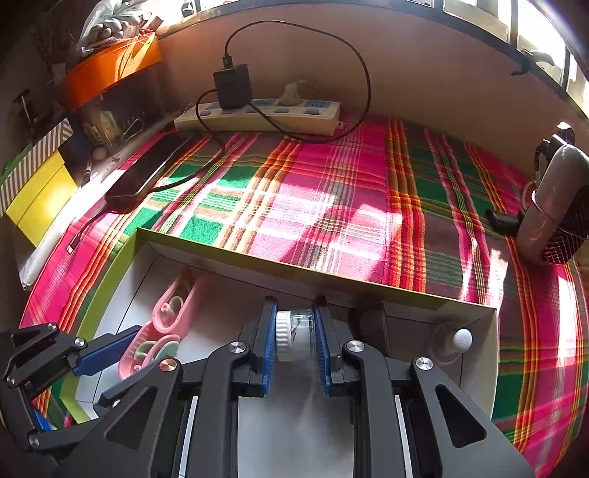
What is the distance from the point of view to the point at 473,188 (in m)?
0.201

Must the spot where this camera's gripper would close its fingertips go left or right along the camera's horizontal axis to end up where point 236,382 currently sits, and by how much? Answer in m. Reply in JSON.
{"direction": "left", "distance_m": 0.020}

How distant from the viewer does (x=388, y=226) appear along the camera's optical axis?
16.9cm

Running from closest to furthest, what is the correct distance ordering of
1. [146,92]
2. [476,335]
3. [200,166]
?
1. [476,335]
2. [200,166]
3. [146,92]

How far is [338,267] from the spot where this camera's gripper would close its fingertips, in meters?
0.043

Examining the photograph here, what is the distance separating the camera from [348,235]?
166mm

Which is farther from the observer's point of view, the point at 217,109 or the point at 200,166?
the point at 217,109

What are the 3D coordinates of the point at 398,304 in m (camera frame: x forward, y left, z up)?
(0.110, -0.057, -0.031)

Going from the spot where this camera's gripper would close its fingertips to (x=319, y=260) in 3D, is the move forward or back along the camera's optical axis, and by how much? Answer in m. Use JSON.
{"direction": "forward", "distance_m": 0.025}

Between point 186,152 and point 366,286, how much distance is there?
280 millimetres

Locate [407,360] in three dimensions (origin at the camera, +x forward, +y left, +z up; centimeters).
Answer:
(10.8, -6.7, -6.6)

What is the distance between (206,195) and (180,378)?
17.3 centimetres

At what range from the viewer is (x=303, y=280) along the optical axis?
119 millimetres

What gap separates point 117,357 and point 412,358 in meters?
0.179

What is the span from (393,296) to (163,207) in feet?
0.698

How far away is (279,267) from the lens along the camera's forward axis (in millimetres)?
115

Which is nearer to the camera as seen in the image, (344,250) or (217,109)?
(344,250)

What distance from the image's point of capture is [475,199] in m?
0.190

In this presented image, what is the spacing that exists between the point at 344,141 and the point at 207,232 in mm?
192

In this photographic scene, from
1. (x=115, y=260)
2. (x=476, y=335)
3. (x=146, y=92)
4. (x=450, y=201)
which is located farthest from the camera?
(x=146, y=92)

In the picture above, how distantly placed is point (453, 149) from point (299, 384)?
0.355 m

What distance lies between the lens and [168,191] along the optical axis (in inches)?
8.40

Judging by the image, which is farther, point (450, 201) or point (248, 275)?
point (450, 201)

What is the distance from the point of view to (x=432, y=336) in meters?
0.110

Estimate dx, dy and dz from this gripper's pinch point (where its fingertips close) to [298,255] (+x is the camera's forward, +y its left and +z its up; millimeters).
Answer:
(27, -3, 30)

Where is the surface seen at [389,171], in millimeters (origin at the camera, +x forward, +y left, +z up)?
(213, -101, 79)

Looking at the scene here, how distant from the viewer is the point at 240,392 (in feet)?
0.211
